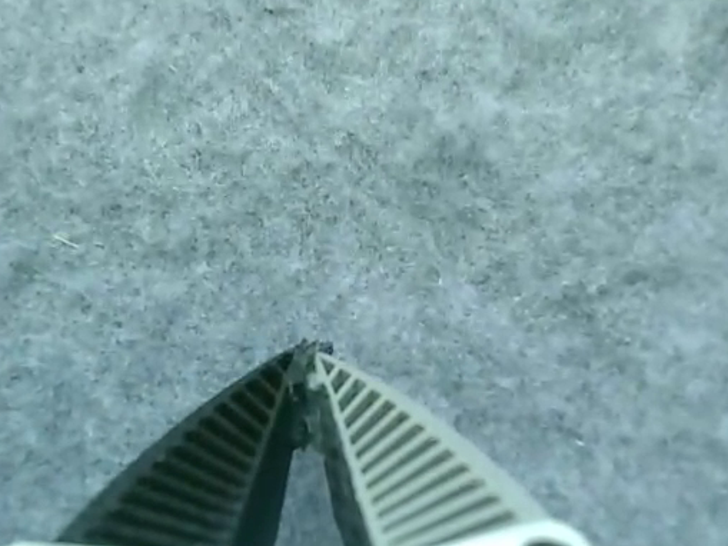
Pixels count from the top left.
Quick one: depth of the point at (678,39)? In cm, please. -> 14.3
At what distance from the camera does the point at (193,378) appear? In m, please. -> 0.137
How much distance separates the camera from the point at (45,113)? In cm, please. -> 14.2
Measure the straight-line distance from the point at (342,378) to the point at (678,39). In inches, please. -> 4.1
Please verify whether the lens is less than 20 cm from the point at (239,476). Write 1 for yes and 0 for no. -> 1
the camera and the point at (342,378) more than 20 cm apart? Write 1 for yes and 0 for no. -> 0
